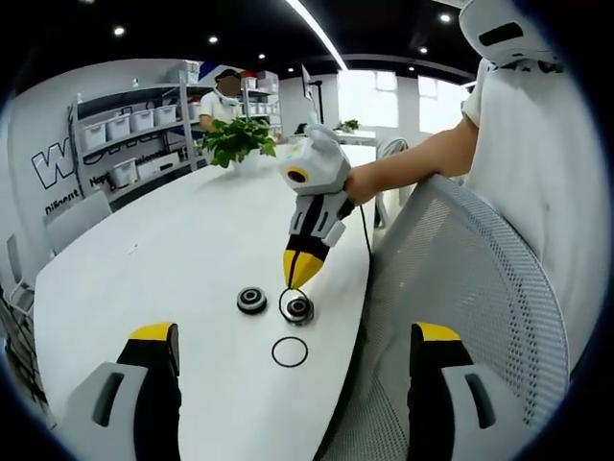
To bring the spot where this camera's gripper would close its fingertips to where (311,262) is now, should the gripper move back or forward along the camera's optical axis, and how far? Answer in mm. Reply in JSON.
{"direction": "forward", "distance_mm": 118}

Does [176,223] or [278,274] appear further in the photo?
[176,223]

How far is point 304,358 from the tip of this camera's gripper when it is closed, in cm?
12.9

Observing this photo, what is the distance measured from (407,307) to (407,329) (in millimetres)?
30

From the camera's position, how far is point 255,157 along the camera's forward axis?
0.908 metres

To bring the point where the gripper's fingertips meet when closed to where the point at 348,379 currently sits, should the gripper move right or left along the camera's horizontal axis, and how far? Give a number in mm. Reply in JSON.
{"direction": "right", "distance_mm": 49}

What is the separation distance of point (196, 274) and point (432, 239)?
0.401 m

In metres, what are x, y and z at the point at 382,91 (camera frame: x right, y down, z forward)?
(2.029, -3.648, 3.979)

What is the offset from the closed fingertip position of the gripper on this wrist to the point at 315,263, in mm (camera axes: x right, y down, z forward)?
(11, -24, 121)

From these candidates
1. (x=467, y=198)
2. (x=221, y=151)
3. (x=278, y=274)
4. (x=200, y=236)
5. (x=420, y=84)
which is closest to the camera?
(x=467, y=198)

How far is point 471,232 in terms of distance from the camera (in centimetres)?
16.6

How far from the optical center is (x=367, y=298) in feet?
1.013

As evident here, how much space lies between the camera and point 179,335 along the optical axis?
22.9 cm

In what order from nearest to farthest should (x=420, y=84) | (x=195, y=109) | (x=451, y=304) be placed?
(x=451, y=304) < (x=195, y=109) < (x=420, y=84)

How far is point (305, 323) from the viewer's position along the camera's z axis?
0.251 meters

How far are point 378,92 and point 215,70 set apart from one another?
3888mm

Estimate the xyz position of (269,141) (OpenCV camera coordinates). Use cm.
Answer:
(-16.6, -45.2, 91.2)

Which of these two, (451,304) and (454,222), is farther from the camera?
(454,222)

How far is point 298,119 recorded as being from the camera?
4.949 metres

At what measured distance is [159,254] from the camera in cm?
41.0

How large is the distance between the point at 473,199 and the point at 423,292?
5.02 inches

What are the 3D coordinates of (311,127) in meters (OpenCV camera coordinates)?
(0.010, -0.126, 0.216)

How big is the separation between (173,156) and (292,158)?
8.482ft

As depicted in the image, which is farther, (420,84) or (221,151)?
(420,84)

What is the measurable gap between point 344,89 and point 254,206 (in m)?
5.381

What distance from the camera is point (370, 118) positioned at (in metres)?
4.447

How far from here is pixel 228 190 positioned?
0.761m
